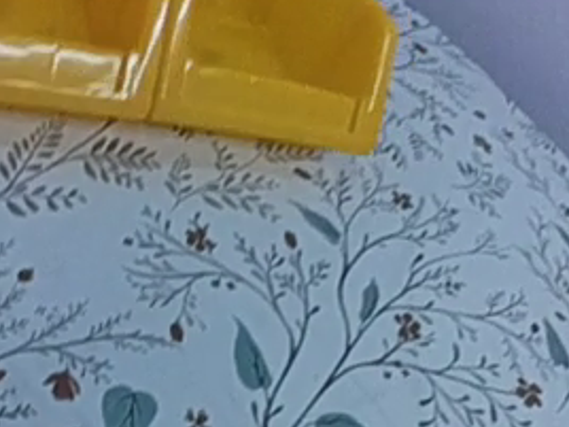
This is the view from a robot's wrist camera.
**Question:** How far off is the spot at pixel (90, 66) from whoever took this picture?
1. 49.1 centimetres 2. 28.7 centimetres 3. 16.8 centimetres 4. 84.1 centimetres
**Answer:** 2

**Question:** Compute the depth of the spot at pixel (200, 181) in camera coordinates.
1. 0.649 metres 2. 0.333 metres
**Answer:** 2

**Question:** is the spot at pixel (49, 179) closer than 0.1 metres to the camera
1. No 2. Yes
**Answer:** 1

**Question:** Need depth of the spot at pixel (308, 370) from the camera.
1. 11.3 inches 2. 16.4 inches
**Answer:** 1

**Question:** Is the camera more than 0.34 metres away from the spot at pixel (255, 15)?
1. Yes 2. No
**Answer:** 1

